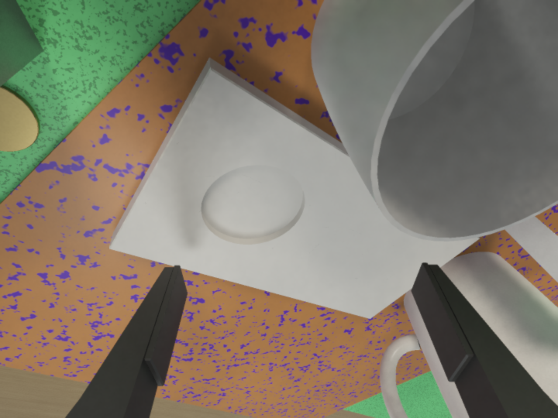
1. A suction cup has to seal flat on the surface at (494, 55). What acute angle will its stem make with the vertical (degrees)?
84°
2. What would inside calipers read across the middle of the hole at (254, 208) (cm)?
4.3 cm
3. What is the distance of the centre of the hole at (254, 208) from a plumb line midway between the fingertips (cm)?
2.5 cm
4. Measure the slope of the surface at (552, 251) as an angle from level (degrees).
90°
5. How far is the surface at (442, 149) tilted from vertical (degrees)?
5°
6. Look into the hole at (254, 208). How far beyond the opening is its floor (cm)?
0.4 cm
